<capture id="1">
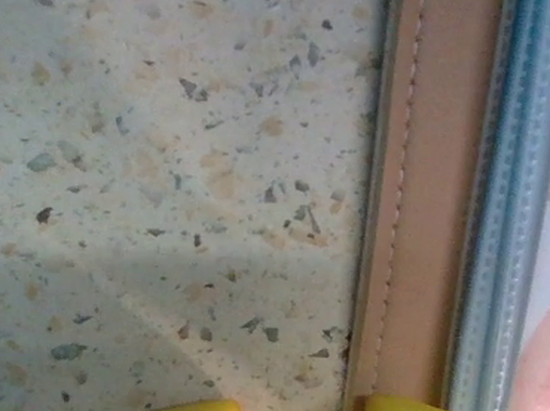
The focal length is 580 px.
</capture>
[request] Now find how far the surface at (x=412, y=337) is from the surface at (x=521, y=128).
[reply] about 3.5 cm
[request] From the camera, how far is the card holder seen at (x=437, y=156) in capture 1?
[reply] about 8.3 cm
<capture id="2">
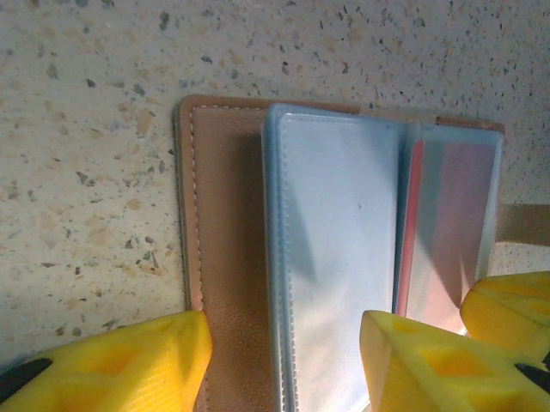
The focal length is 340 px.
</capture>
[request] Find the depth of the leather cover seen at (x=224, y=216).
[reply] about 9.0 cm
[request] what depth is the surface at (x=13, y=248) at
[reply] about 6.9 cm
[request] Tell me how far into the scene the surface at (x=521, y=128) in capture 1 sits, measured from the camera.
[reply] about 7.8 cm
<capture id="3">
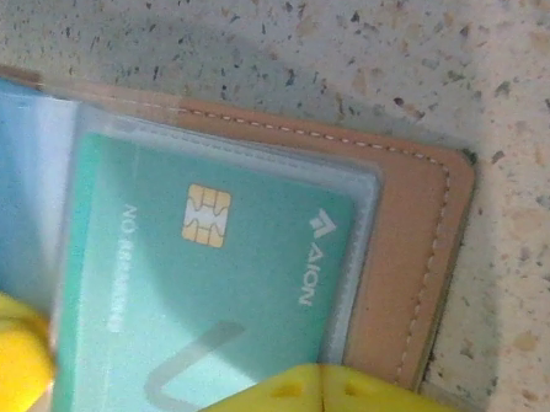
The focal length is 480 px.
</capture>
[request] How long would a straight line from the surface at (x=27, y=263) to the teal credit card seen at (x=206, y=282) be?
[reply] about 6.0 cm
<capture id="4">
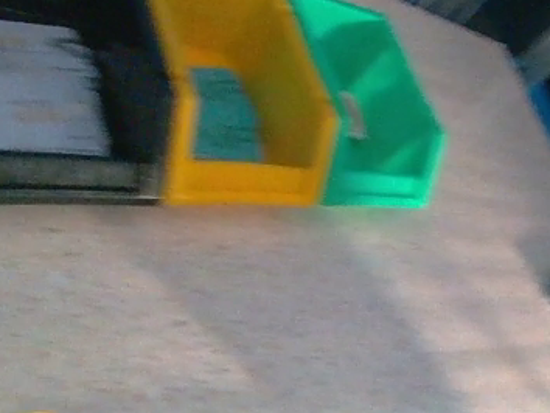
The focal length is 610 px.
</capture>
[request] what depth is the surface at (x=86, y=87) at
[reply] about 42.3 cm
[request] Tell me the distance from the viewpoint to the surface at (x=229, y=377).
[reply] about 37.1 cm
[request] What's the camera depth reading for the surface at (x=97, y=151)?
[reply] about 39.8 cm
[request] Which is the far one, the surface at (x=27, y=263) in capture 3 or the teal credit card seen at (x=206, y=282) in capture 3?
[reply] the surface at (x=27, y=263) in capture 3
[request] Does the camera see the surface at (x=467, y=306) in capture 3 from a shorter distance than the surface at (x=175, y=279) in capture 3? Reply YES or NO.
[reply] YES
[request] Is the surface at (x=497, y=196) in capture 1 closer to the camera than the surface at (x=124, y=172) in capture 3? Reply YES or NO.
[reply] YES
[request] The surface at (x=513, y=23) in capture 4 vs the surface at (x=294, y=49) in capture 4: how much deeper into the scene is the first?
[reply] about 40.1 cm
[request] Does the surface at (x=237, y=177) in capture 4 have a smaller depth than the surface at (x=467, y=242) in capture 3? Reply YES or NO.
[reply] NO
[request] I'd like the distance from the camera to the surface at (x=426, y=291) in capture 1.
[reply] about 8.7 cm
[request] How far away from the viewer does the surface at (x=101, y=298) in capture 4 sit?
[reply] about 36.1 cm
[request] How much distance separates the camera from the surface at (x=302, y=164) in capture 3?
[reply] about 8.8 cm
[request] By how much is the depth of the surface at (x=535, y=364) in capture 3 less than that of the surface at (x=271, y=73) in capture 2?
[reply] 2.7 cm
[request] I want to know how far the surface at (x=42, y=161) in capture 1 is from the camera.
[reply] about 7.6 cm
